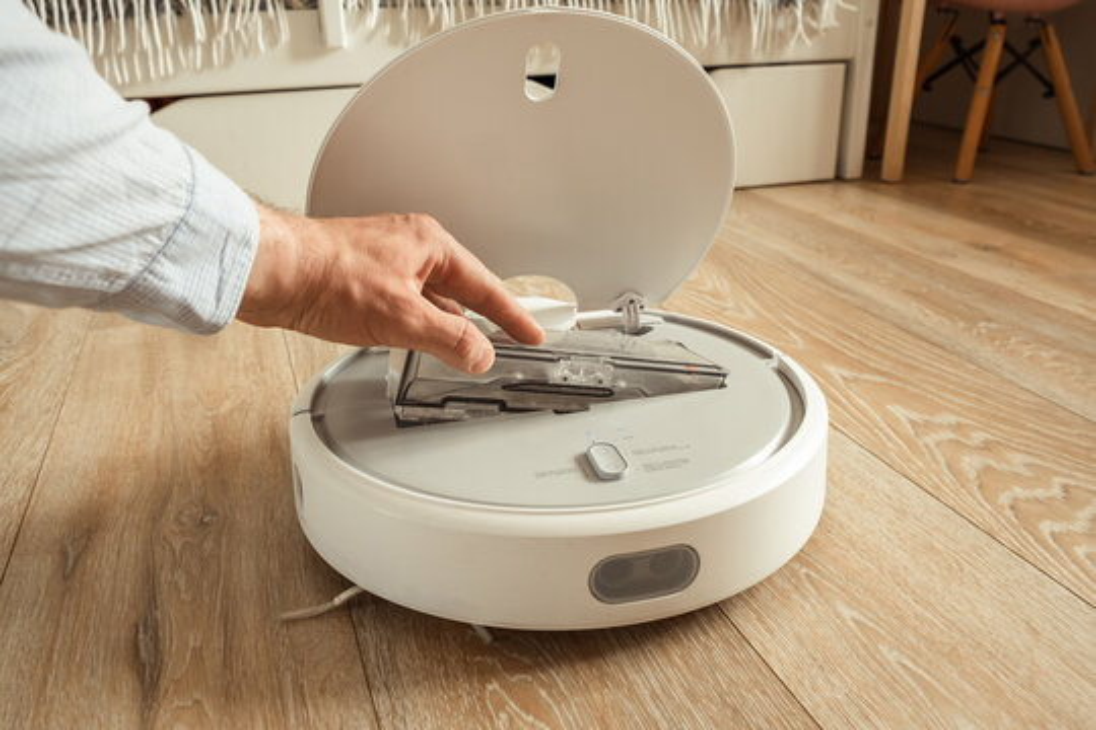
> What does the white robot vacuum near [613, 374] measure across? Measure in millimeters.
350 mm
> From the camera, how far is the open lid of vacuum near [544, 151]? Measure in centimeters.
100.4 cm
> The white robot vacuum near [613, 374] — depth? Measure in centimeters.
98.6 cm
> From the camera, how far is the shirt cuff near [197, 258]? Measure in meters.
0.767 m
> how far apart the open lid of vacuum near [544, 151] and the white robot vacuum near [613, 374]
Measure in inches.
6.9 in
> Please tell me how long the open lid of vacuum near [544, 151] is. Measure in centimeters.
29.4 cm
